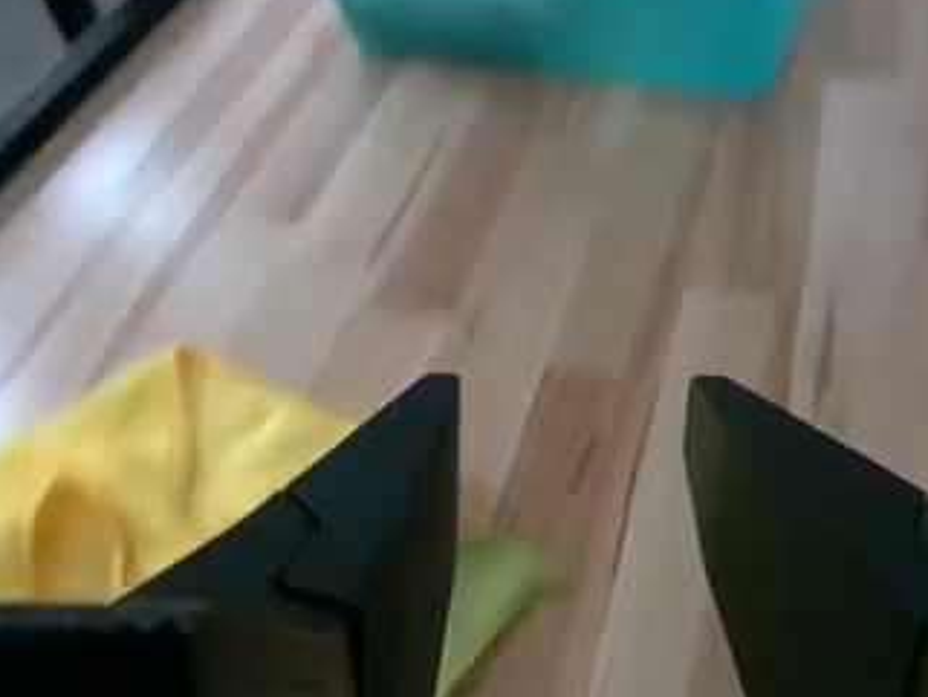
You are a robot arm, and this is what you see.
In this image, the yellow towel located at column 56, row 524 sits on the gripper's left.
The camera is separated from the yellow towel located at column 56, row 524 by 293 mm.
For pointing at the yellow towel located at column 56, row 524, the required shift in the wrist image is down.
